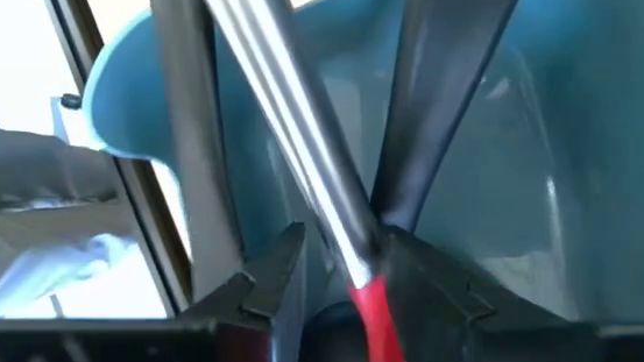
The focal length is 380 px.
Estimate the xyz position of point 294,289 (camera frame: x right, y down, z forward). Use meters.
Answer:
(-0.006, 0.023, 0.079)

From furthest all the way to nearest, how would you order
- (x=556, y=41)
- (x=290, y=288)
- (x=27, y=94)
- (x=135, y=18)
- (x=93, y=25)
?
1. (x=27, y=94)
2. (x=93, y=25)
3. (x=556, y=41)
4. (x=135, y=18)
5. (x=290, y=288)

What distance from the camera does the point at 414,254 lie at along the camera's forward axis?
0.09 metres

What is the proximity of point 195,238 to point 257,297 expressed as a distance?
0.170 feet

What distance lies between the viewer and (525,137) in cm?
14.1

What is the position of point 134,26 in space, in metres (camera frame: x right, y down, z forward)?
(-0.051, -0.042, 0.101)

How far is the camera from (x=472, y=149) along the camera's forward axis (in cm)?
14.8

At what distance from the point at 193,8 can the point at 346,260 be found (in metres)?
0.07

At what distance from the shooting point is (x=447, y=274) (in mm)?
75

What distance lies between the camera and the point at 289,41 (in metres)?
0.08

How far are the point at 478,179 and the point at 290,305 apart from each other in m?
0.10

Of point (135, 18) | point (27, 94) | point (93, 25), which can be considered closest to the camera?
point (135, 18)

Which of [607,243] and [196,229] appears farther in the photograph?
[607,243]

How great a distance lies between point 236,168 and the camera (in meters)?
0.18

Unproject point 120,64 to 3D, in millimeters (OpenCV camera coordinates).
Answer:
(-60, -34, 109)

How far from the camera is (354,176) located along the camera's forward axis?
0.10 m

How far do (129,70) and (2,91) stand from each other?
201.6 cm

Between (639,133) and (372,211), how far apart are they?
9.5 centimetres

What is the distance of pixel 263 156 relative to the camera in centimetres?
18.2

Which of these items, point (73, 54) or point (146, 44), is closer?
point (146, 44)

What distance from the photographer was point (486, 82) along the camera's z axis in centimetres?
14.3

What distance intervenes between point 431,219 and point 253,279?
10.4 centimetres

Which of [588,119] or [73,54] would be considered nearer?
[588,119]
